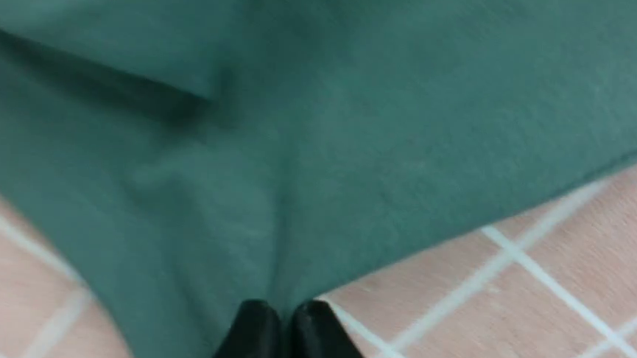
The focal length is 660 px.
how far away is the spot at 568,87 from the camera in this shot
Approximately 0.160 m.
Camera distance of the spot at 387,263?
About 0.180 m.
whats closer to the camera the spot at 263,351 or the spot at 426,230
It's the spot at 263,351.
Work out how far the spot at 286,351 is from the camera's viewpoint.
Somewhere near 0.115 m.
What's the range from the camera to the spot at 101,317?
About 0.204 m.
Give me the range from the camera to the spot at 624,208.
Depth: 0.174 m.
